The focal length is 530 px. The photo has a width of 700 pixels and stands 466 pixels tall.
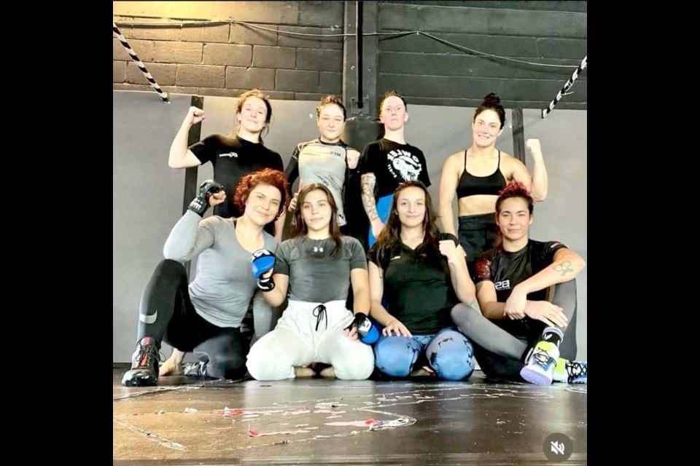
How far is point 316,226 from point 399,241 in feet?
1.28

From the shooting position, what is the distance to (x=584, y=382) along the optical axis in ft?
7.40

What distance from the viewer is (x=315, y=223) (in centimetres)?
242

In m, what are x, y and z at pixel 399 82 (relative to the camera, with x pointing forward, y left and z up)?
(2.92, -0.27, 0.83)

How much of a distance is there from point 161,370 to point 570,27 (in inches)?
109

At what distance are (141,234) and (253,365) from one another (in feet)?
2.67

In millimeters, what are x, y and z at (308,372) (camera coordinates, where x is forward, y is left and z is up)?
(2289, 180, -601)

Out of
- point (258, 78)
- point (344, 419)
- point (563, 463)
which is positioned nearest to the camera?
point (563, 463)

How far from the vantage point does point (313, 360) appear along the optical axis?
2.28 meters

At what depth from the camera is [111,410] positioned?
1.25 meters

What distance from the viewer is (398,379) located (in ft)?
7.38

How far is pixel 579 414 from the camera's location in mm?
1671

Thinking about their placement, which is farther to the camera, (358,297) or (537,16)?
(537,16)

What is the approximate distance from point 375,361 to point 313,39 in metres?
1.75

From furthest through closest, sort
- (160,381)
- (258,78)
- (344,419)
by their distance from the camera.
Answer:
(258,78)
(160,381)
(344,419)

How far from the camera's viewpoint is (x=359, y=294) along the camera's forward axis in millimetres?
2365

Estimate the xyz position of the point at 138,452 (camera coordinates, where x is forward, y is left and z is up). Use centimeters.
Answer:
(128, 51, -53)

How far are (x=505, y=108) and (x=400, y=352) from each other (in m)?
1.39

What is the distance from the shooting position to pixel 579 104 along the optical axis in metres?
2.70

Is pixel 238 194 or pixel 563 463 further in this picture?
pixel 238 194

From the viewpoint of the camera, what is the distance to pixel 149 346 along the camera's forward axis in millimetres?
2287

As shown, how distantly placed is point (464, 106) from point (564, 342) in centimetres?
128
